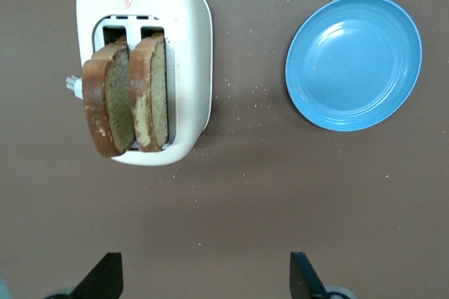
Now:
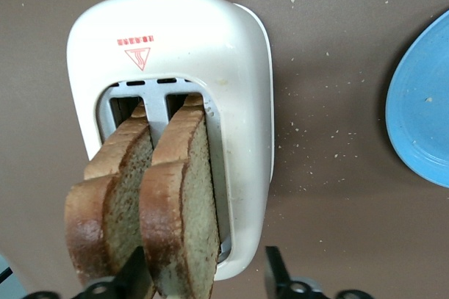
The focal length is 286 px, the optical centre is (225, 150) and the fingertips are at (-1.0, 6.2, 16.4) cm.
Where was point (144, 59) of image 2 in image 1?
[130, 1]
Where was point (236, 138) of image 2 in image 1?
[183, 56]
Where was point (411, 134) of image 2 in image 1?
[304, 92]
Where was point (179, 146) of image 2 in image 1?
[150, 45]
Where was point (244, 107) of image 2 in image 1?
[188, 38]
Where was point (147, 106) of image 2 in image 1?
[128, 33]
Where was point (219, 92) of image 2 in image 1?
[174, 26]
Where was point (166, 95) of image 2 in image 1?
[141, 27]
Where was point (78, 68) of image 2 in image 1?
[85, 3]
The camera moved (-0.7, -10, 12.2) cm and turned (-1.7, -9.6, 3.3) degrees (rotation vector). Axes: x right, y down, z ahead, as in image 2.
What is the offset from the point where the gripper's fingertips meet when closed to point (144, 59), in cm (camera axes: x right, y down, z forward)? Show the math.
Same point in image 1: (130, 1)
Lens distortion: small
Without the rotation = (130, 1) rotated by (1.7, 9.6, -3.3) degrees = (172, 1)
Disparity in y = 1 - 59 = -58 px
Pixels from centre = 1 - 150 = -149 px
Depth = (focal length · move down - pixels from centre · move ahead) / disparity = (286 · (-10) - (-149) · 12.2) / (-58) = (-2860 - (-1817.8)) / (-58) = -1042.2 / (-58) = 18.0 cm
Right of the camera = (x - centre x) · depth / focal length = (144 - 225) · 18.0 / 286 = -5.1 cm
Down from the camera = (y - centre y) · depth / focal length = (59 - 150) · 18.0 / 286 = -5.7 cm
Offset = (right, down, depth) - fingertips = (-5.1, -5.7, 18.0) - (-1.0, 6.2, 16.4) = (-4.1, -11.9, 1.6) cm
Between the fingers? no
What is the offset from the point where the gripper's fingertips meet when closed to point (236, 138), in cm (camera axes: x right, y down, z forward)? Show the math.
Same point in image 1: (183, 56)
Lens distortion: small
Without the rotation = (183, 56) rotated by (1.7, 9.6, -3.3) degrees = (225, 49)
Disparity in y = 49 - 138 = -89 px
Pixels from centre = 49 - 150 = -101 px
Depth = (focal length · move down - pixels from centre · move ahead) / disparity = (286 · (-10) - (-101) · 12.2) / (-89) = (-2860 - (-1232.2)) / (-89) = -1627.8 / (-89) = 18.3 cm
Right of the camera = (x - centre x) · depth / focal length = (236 - 225) · 18.3 / 286 = 0.7 cm
Down from the camera = (y - centre y) · depth / focal length = (138 - 150) · 18.3 / 286 = -0.8 cm
Offset = (right, down, depth) - fingertips = (0.7, -0.8, 18.3) - (-1.0, 6.2, 16.4) = (1.7, -7.0, 1.9) cm
Between the fingers? no
